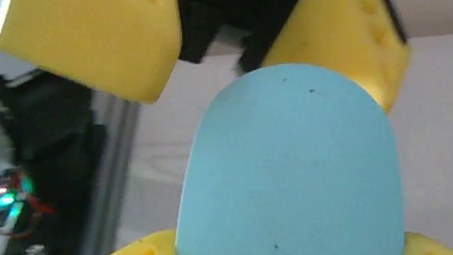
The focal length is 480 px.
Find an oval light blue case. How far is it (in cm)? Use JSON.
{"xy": [289, 234], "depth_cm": 8.0}
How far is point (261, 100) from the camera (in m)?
0.095
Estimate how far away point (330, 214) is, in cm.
8.2
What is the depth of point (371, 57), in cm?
13.3
